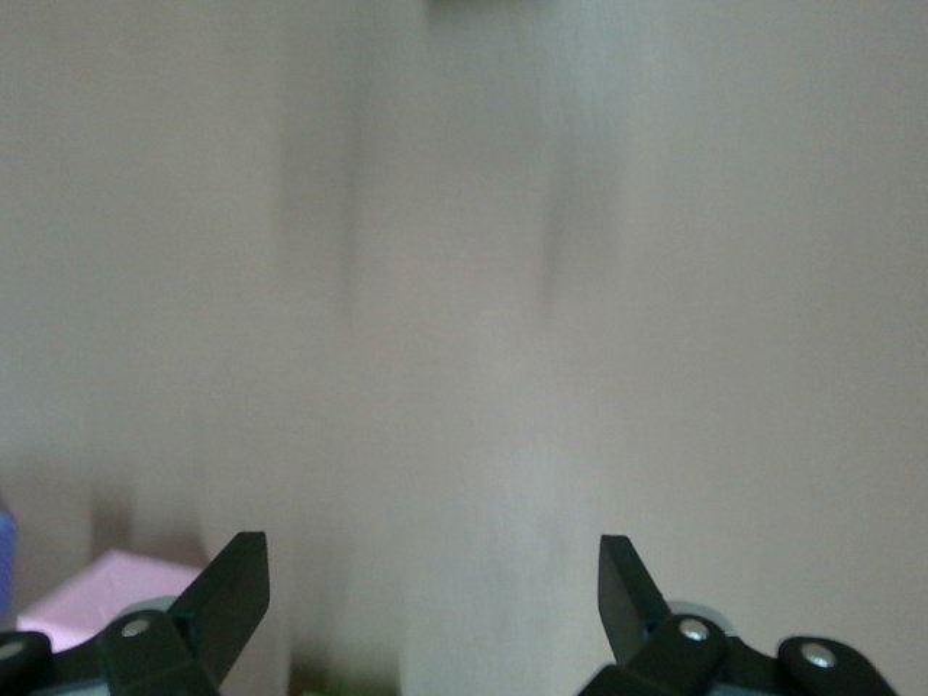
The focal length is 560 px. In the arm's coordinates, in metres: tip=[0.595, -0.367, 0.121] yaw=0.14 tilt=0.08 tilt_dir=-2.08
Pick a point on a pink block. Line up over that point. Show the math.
Pink block: at (121, 579)
Where the gripper would land: (460, 437)
Error right in the image ≈ -0.178 m
Error up in the image ≈ -0.070 m
Image right, in the arm's axes = (cos(yaw), sin(yaw)) = (cos(0.14), sin(0.14)) = (0.990, 0.140)
Image up, in the arm's axes = (-sin(yaw), cos(yaw)) = (-0.140, 0.990)
Move = error right * image right + error up * image up = -0.178 * (0.990, 0.140) + (-0.070) * (-0.140, 0.990) = (-0.166, -0.094) m
Goal = tip + move = (0.595, -0.367) + (-0.166, -0.094) = (0.429, -0.461) m
Distance to move = sqrt((-0.166)^2 + (-0.094)^2) = 0.191 m
Lined up before moving (within 0.02 m)? 0.191 >= 0.02, so no
